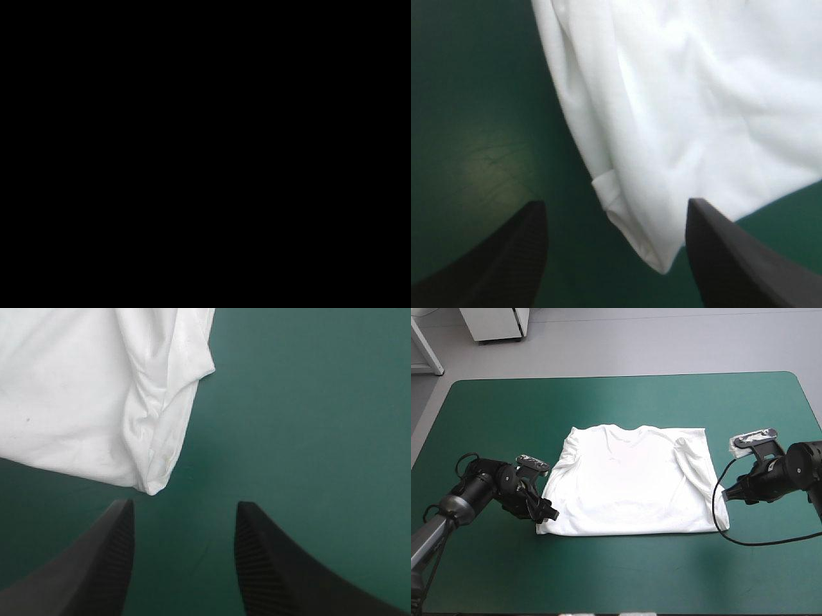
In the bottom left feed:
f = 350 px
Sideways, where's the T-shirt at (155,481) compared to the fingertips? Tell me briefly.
2.1 cm to the left, roughly.

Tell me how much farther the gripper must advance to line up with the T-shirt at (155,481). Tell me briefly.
13.5 cm forward.

